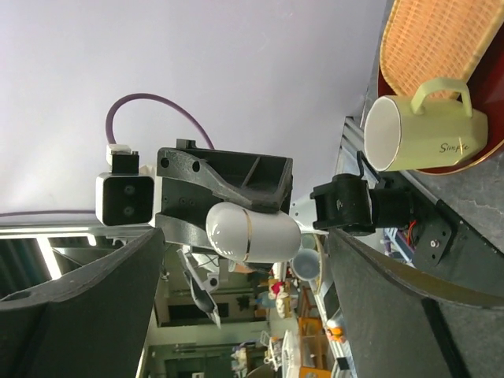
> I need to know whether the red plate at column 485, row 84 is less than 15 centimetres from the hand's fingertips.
No.
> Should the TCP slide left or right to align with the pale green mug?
Right.
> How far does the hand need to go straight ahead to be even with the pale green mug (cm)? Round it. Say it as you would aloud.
Sixteen centimetres.
